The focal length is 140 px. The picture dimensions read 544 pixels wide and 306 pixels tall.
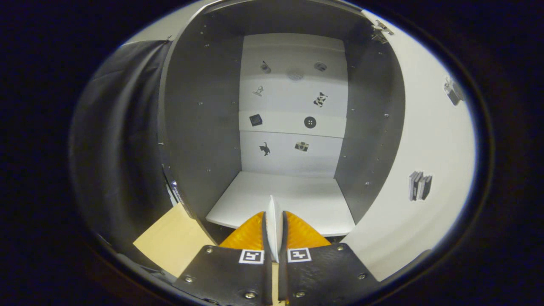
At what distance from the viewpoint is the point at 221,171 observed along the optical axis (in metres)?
0.352

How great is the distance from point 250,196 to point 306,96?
0.371 meters

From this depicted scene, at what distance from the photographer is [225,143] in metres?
0.367

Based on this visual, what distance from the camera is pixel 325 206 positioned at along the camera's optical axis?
30.1cm

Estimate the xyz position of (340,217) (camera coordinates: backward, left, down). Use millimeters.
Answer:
(-262, -148, 152)

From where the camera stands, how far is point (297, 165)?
0.480 metres

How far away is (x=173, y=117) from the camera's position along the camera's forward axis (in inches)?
6.74

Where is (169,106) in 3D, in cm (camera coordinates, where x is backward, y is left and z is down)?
(-15.7, 16.4, -9.3)

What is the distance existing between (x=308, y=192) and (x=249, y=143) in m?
0.267

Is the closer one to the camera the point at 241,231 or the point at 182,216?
the point at 241,231

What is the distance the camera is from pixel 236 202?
311 millimetres

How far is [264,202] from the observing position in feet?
1.042

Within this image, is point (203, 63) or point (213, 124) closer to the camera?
point (203, 63)

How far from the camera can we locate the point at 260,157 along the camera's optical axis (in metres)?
0.484

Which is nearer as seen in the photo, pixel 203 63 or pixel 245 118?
pixel 203 63

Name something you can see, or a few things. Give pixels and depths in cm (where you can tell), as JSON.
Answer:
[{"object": "shelf", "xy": [297, 200], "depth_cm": 32.8}, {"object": "small metal hinge", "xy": [382, 28]}, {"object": "cabinet door", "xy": [424, 140]}]

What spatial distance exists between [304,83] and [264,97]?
13.8 cm

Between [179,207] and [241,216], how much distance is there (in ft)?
2.170
